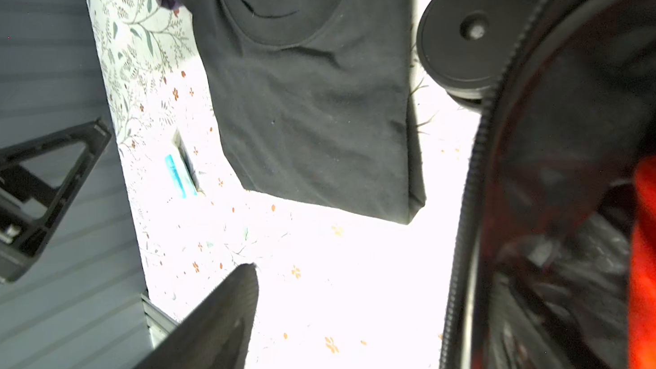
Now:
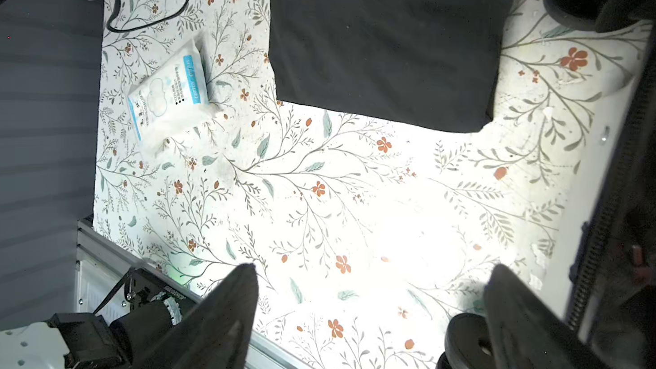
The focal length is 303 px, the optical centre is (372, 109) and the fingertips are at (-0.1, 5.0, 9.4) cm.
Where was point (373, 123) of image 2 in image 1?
[323, 210]
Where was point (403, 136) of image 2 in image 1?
[350, 221]
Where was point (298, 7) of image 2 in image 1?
[231, 105]
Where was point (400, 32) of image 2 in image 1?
[315, 125]
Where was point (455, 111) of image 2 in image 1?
[382, 202]
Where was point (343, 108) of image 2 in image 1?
[292, 198]
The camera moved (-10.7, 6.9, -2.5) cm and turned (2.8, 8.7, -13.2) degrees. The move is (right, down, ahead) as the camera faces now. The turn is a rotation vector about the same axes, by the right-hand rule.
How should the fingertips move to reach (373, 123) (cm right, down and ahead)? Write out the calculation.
Same point in image 1: (323, 210)
Lens distortion: small
Without the rotation = (323, 210) rotated by (-2.8, -8.7, 13.2) degrees = (248, 211)
Shift in x = 248 − 373 = -125 px
Pixels from centre = 248 − 372 = -124 px
Depth = (focal length × move right − pixels from centre × move ahead) ÷ shift = (303 × (-10.7) − (-124) × (-2.5)) ÷ (-125) = (-3242.1 − 310) ÷ (-125) = -3552.1 ÷ (-125) = 28.4 cm
Right of the camera = (x − centre x) × depth ÷ focal length = (373 − 372) × 28.4 ÷ 303 = 0.1 cm
Down from the camera = (y − centre y) × depth ÷ focal length = (123 − 109) × 28.4 ÷ 303 = 1.3 cm
From the fingertips = (right, down, depth) − fingertips = (0.1, 1.3, 28.4) − (-0.1, 5.0, 9.4) = (0.2, -3.7, 19.0) cm
Would the fingertips close on that exact spot? no
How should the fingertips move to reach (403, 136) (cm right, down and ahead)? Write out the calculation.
Same point in image 1: (350, 221)
Lens distortion: small
Without the rotation = (350, 221) rotated by (-2.8, -8.7, 13.2) degrees = (274, 228)
Shift in x = 274 − 403 = -129 px
Pixels from centre = 274 − 372 = -98 px
Depth = (focal length × move right − pixels from centre × move ahead) ÷ shift = (303 × (-10.7) − (-98) × (-2.5)) ÷ (-129) = (-3242.1 − 245) ÷ (-129) = -3487.1 ÷ (-129) = 27.0 cm
Right of the camera ≈ 2.8 cm
Down from the camera ≈ 2.2 cm
From the fingertips = (right, down, depth) − fingertips = (2.8, 2.2, 27.0) − (-0.1, 5.0, 9.4) = (2.9, -2.8, 17.6) cm
Would the fingertips close on that exact spot? no
